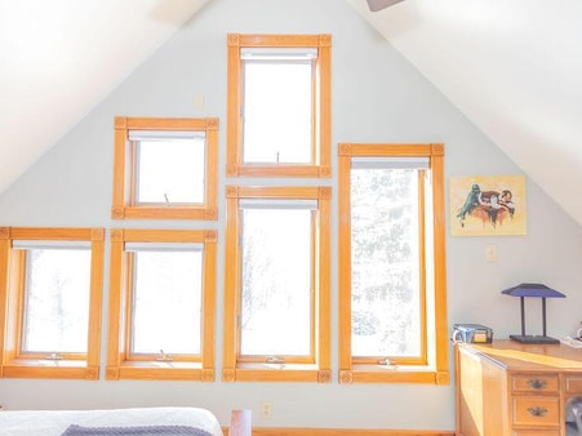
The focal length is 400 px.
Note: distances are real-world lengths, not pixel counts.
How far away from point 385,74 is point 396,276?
1428mm

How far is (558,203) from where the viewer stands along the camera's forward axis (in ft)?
9.34

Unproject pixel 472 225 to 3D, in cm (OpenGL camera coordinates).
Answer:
(122, -5, -282)

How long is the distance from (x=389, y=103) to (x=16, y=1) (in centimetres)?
224

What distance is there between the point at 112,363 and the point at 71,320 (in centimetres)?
45

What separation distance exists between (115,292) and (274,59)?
1971mm

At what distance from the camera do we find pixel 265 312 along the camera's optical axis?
2.81 meters

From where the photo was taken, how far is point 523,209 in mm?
2838

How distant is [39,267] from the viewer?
2.69 metres

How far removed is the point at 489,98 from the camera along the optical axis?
251 centimetres

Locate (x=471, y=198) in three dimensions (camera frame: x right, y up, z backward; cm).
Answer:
(122, 14, -283)

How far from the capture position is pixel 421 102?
2840mm

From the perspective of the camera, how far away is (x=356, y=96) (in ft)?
9.21

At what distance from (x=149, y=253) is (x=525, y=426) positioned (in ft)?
8.02

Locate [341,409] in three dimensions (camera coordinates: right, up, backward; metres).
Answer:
(0.32, -1.27, -2.69)

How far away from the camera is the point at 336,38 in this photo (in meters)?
2.80

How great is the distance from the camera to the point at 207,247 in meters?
2.67

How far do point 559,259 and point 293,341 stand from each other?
6.15 ft
